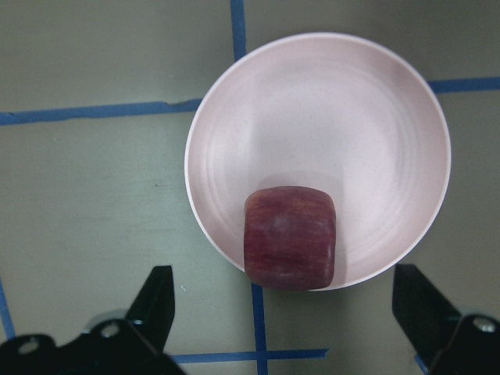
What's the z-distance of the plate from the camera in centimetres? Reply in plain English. I'd estimate 28.4 cm.
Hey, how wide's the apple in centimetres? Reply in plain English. About 6.0 cm.
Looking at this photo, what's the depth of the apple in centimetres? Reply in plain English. The camera is 23.4 cm from the apple.
